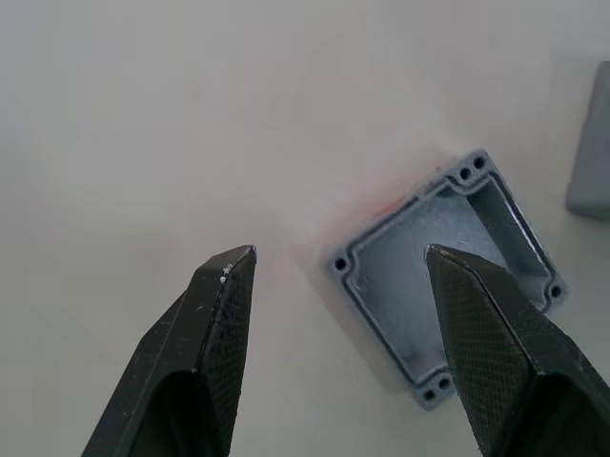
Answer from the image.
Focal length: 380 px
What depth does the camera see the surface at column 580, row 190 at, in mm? 166 millimetres
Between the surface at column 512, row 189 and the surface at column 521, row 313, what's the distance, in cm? 11.3 centimetres
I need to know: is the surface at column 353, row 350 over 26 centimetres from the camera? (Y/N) N
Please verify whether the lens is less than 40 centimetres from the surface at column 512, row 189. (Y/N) Y
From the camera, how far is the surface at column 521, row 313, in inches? 2.5 inches
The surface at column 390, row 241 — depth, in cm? 14.7 centimetres
